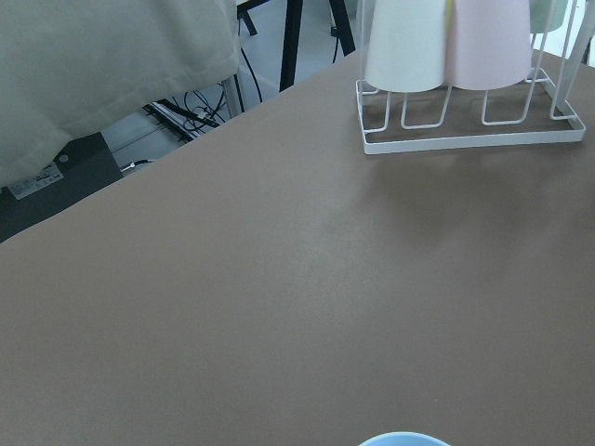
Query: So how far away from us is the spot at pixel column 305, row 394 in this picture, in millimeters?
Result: 299mm from the camera.
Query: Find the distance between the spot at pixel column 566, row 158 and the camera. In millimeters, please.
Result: It's about 434mm away.
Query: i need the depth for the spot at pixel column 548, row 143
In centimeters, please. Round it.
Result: It's 45cm away.
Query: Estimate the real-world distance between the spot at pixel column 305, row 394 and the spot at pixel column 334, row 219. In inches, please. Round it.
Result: Just about 7in.
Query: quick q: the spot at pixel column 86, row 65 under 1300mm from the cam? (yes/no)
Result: Yes.
